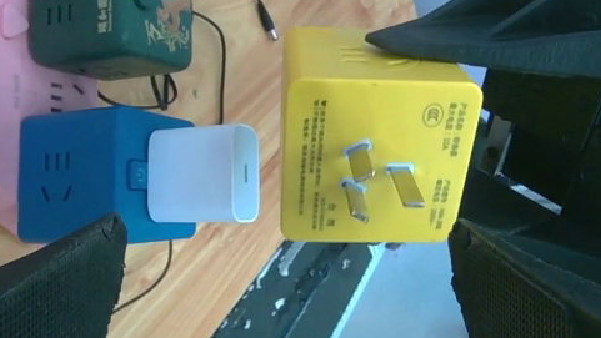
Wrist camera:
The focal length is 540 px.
**Question:** Report the vector from the camera to the yellow cube socket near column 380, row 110 as three numbers in centimetres, with axes x right, y down, z forward.
**Answer:** 2.8, -1.1, 16.0

